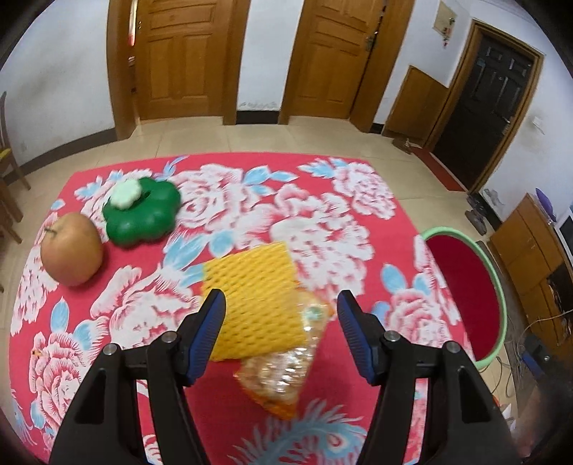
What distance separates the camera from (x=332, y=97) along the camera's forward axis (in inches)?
71.98

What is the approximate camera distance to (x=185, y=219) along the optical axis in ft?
0.722

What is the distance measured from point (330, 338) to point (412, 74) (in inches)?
94.58

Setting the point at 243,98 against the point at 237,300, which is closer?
the point at 237,300

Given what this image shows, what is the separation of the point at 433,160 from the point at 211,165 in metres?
2.665

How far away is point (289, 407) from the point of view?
4.63 inches

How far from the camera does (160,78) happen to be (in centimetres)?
122.8

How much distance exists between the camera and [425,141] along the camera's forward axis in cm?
213.5

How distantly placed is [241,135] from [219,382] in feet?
5.212

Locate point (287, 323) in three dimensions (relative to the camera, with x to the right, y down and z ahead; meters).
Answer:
(0.002, 0.056, 0.135)

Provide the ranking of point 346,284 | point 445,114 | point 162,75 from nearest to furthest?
point 346,284 < point 162,75 < point 445,114

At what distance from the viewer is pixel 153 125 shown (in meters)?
1.435

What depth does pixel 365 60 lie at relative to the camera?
1537mm

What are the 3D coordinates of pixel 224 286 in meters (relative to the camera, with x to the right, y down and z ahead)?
(-0.044, 0.037, 0.156)

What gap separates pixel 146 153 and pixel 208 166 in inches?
51.28

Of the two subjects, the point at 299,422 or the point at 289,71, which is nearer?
the point at 299,422

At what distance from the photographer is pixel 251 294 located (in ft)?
0.489
